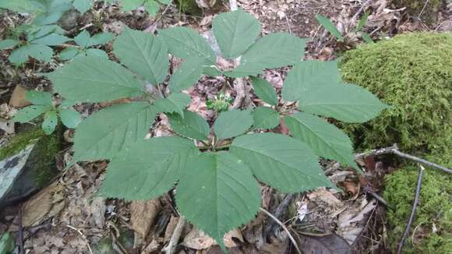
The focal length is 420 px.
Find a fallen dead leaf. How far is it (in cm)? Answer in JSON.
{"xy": [143, 217], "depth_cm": 62.8}
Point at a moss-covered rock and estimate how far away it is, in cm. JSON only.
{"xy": [405, 90], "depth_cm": 65.2}
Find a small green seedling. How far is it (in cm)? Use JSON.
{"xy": [47, 112], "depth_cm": 67.0}
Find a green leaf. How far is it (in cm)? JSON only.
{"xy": [280, 161], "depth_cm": 40.5}
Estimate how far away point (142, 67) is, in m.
0.46
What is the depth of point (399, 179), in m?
0.59
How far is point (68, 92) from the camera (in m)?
0.42
